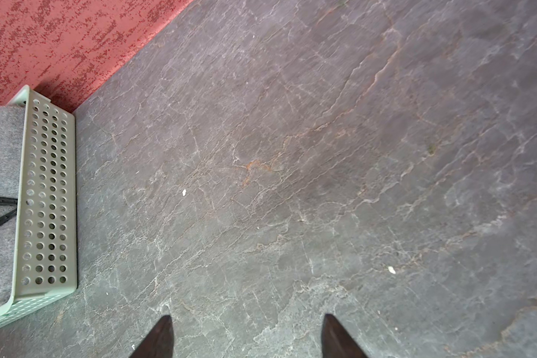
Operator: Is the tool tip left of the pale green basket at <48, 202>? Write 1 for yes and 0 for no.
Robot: 0
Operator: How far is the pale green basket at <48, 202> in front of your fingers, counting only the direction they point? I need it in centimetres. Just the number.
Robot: 27
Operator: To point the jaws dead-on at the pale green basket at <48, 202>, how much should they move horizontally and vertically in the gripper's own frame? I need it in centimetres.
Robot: left 30, then down 10
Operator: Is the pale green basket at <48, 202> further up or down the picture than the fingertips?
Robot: up
